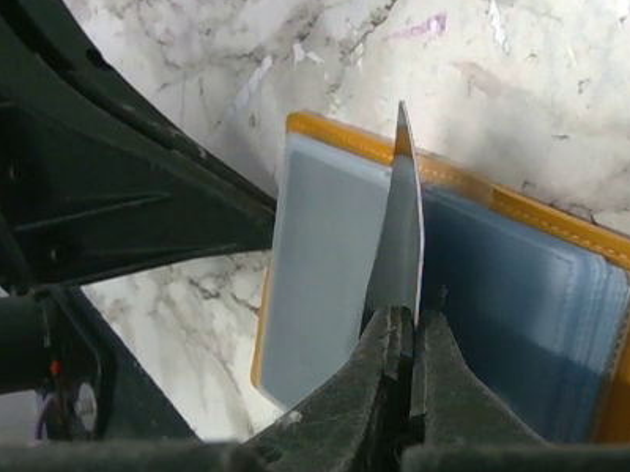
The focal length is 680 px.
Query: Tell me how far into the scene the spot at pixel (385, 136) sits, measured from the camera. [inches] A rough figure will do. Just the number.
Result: 8
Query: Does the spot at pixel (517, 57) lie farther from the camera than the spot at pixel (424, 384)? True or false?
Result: true
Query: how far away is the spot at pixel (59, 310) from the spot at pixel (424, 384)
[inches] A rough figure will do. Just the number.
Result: 16
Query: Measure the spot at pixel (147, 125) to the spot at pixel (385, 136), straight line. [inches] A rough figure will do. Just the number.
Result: 3
